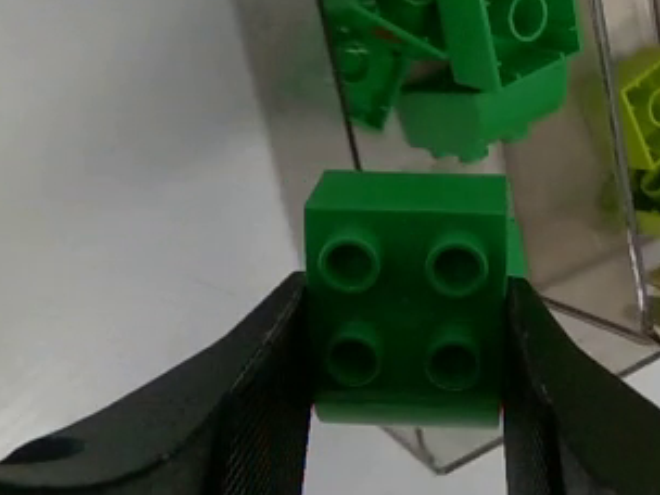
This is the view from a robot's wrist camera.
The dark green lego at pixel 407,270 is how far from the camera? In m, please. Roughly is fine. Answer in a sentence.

I'd estimate 0.12 m.

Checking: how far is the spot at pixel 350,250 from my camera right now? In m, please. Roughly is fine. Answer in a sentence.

It's about 0.13 m away.

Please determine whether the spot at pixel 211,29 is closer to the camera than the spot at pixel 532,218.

yes

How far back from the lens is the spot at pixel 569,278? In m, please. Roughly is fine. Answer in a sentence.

It's 0.29 m away.

